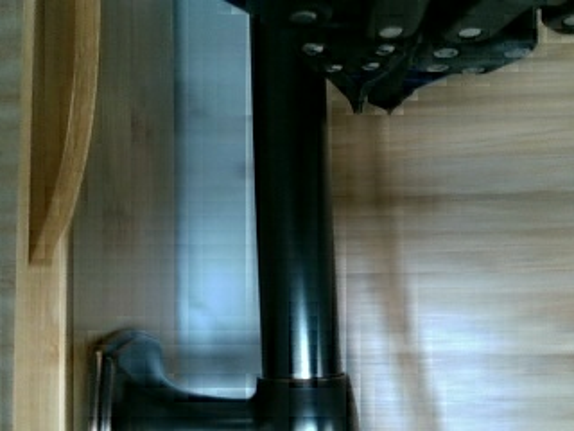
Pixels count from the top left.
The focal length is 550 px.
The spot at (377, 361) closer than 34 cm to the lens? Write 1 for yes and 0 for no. 1
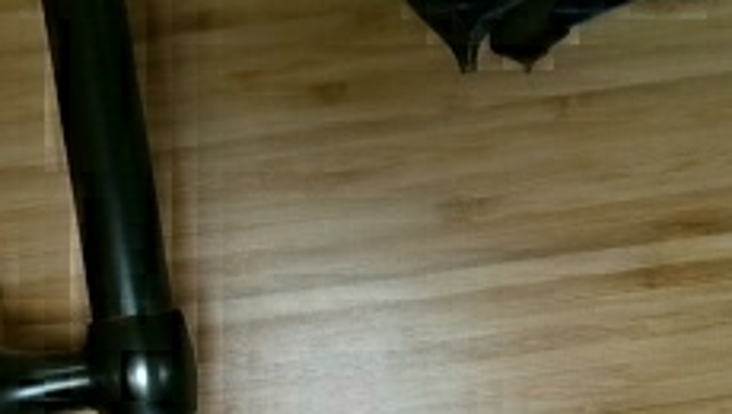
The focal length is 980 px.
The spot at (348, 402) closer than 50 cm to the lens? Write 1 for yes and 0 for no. 1
